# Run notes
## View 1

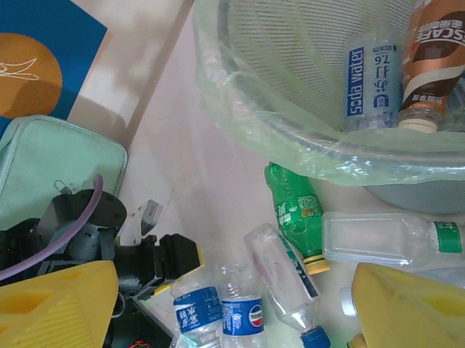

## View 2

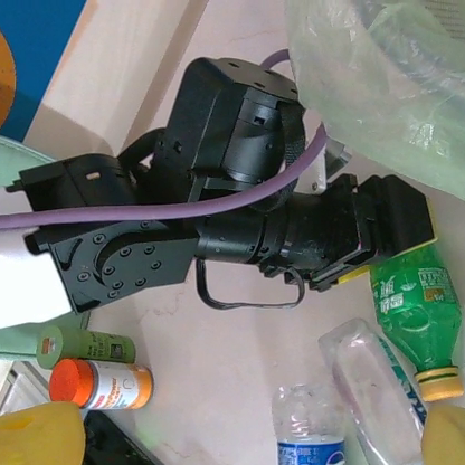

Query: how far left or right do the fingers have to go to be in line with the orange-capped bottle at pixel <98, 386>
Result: 16.0 cm to the left
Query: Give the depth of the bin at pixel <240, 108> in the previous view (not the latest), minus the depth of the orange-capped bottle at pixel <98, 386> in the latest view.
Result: -30.5 cm
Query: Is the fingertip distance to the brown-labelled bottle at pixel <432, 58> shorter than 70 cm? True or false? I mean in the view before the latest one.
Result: true
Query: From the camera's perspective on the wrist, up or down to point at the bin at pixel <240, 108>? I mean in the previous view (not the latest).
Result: up
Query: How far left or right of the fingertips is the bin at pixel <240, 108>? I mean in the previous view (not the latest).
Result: 0.3 cm to the right
